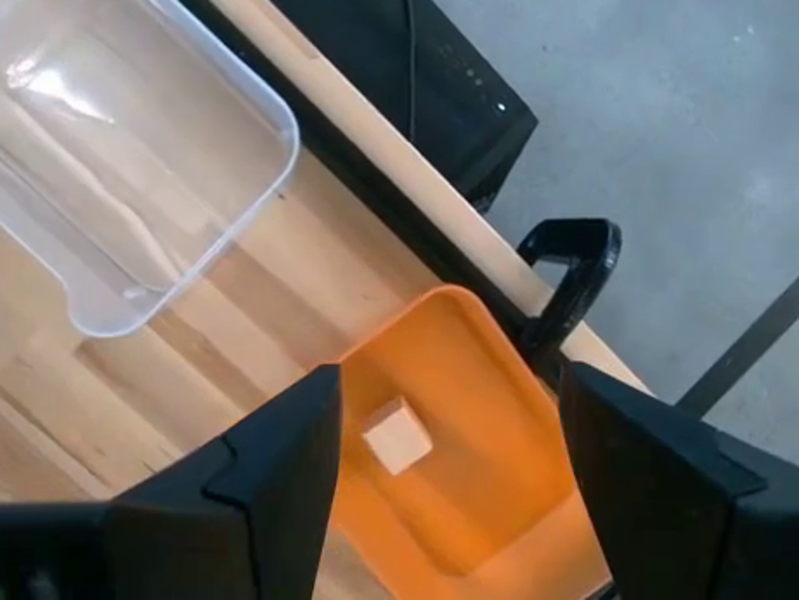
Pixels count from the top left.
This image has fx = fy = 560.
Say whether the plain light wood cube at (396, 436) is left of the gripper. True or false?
true

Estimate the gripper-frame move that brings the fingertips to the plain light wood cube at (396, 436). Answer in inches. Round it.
left: 1, down: 6, forward: 7

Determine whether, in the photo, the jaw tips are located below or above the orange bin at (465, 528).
above

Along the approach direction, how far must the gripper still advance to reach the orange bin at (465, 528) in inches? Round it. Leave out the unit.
7

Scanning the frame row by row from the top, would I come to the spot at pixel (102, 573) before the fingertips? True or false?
false

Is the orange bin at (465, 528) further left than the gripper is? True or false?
false

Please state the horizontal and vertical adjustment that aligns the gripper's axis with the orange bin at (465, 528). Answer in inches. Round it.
right: 1, down: 9

